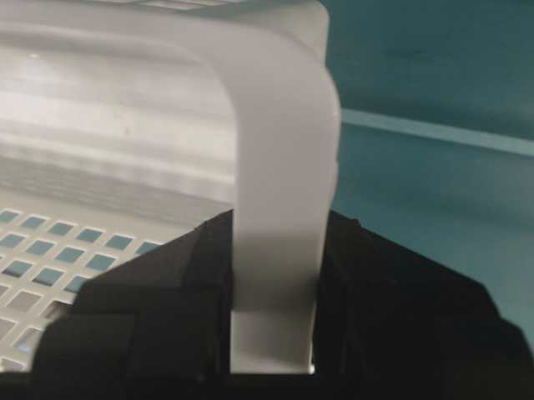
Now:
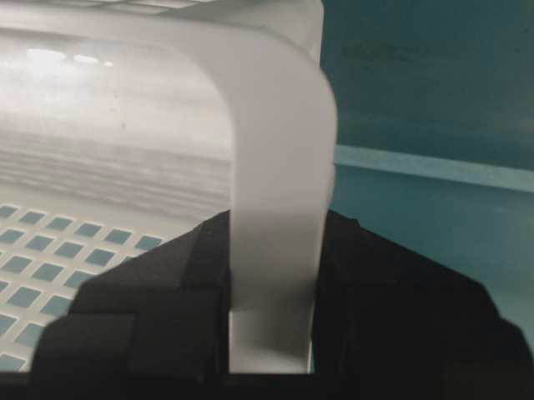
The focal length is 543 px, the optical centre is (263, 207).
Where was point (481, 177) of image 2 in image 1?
[488, 142]
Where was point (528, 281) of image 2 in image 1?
[517, 219]
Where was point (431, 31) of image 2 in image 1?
[460, 44]
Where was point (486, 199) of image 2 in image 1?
[490, 158]
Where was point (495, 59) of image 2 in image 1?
[499, 64]
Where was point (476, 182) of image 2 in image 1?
[484, 146]
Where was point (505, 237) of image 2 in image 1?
[502, 186]
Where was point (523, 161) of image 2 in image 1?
[515, 132]
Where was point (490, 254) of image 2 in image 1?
[491, 199]
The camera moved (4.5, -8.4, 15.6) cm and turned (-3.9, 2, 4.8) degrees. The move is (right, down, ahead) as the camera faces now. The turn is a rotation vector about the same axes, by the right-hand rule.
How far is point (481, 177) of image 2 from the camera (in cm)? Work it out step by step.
Match in image 1: (488, 142)
Lens distortion: small
With the camera's turn undone = (488, 142) rotated by (3.9, -2, -4.8) degrees = (461, 87)
Disparity in y = 87 - 177 = -90 px
Pixels from centre = 87 - 207 = -120 px
Depth = (focal length * move down - pixels from centre * move ahead) / disparity = (543 * (-8.4) - (-120) * 15.6) / (-90) = (-4561.2 - (-1872)) / (-90) = -2689.2 / (-90) = 29.9 cm
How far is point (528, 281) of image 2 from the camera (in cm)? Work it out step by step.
Match in image 1: (517, 219)
Lens distortion: small
With the camera's turn undone = (517, 219) rotated by (3.9, -2, -4.8) degrees = (493, 162)
Disparity in y = 162 - 281 = -119 px
Pixels from centre = 162 - 207 = -45 px
Depth = (focal length * move down - pixels from centre * move ahead) / disparity = (543 * (-8.4) - (-45) * 15.6) / (-119) = (-4561.2 - (-702)) / (-119) = -3859.2 / (-119) = 32.4 cm
